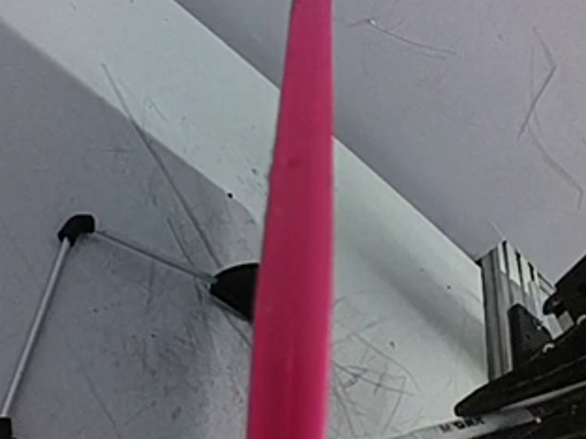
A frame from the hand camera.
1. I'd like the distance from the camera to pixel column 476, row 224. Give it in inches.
29 in
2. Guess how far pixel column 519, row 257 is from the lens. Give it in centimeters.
74 cm
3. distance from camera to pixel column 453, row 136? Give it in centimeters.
68 cm
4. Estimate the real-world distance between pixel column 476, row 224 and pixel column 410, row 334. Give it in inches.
9 in
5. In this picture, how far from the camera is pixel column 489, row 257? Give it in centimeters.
74 cm
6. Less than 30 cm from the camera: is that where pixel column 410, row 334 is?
no
